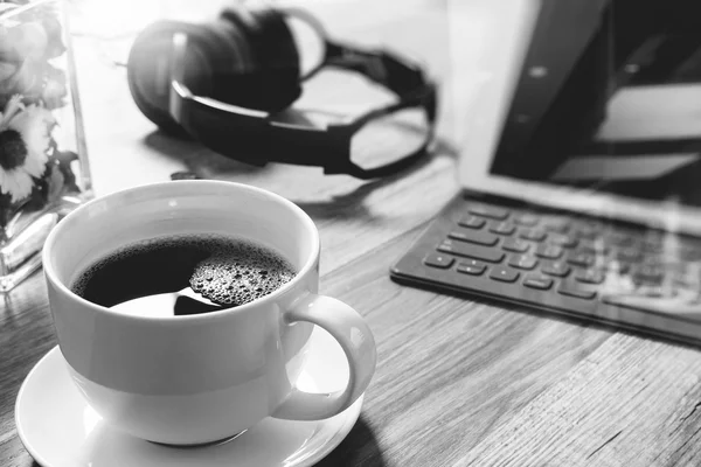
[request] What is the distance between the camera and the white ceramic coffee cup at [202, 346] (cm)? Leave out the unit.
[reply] 41.5
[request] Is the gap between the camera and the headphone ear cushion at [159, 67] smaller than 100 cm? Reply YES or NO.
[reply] YES.
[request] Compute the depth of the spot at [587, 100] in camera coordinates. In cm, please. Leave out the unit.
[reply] 67.9
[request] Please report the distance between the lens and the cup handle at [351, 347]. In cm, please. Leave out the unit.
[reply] 42.3
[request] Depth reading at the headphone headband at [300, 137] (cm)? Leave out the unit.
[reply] 63.8
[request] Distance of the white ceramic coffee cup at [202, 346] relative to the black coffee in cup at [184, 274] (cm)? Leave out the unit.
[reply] 6.0
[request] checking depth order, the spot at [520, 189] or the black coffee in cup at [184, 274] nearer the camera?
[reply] black coffee in cup at [184, 274]
